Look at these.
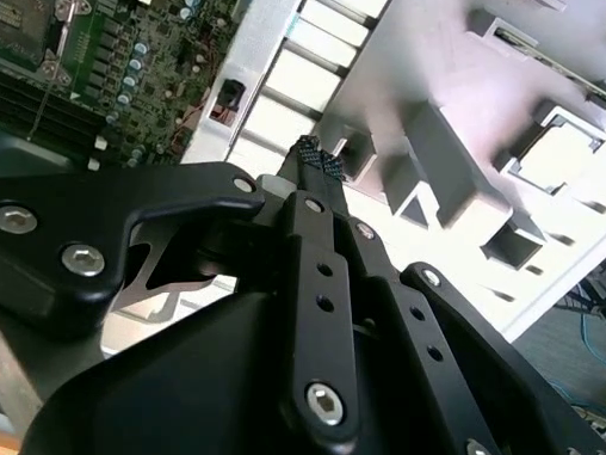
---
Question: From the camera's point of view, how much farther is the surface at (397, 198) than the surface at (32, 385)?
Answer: by 31.6 centimetres

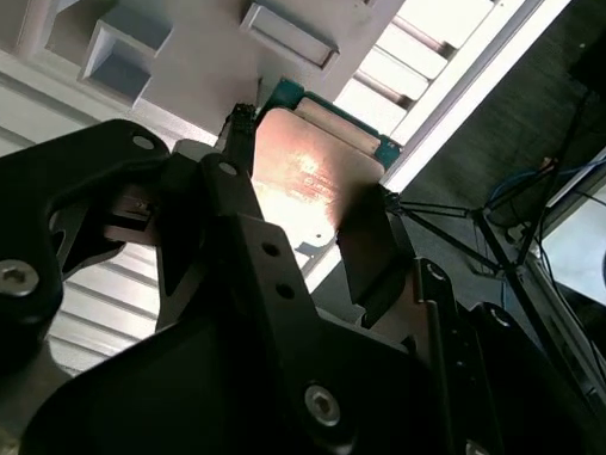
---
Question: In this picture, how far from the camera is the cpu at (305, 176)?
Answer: Somewhere near 14.6 centimetres.

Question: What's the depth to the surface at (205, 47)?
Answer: 27.6 centimetres or so.

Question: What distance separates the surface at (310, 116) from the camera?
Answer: 13.6 centimetres from the camera.

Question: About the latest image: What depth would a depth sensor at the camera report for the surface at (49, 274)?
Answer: It's 6.5 centimetres away.

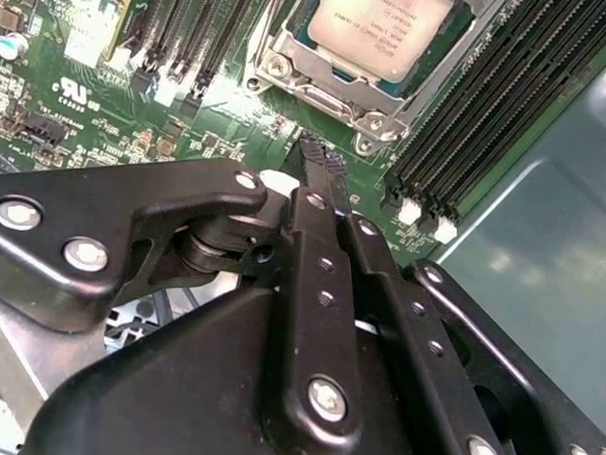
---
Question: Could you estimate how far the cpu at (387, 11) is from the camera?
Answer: Depth: 17.0 centimetres.

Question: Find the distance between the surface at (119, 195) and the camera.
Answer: Approximately 8.4 centimetres.

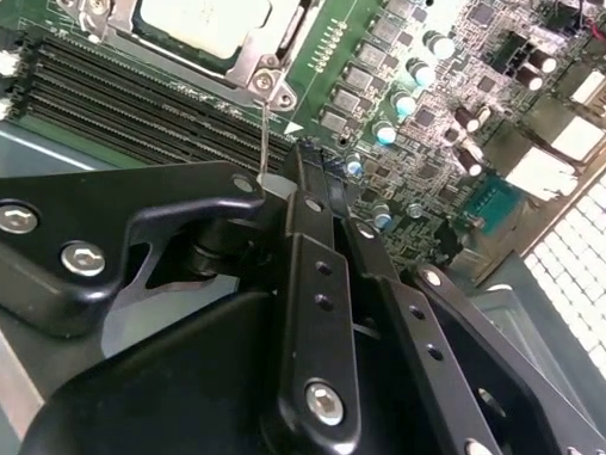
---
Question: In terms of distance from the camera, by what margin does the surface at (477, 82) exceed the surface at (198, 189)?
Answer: Close to 10.1 centimetres.

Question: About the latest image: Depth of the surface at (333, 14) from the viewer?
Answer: That's 18.2 centimetres.

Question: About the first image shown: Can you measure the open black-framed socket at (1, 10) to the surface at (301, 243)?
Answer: Around 32.6 centimetres.

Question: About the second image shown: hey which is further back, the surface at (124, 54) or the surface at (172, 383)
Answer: I think the surface at (124, 54).

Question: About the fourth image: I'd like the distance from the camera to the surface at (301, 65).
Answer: 19.2 centimetres, roughly.

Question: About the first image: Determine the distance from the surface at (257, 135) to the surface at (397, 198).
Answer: Straight line: 12.3 centimetres.

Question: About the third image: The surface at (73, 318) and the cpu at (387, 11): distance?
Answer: That's roughly 15.3 centimetres.

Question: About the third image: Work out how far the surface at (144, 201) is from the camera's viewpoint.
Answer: Looks like 8.6 centimetres.

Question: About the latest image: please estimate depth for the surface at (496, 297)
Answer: 20.2 centimetres, roughly.

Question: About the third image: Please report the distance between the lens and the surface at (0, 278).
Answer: Roughly 6.4 centimetres.

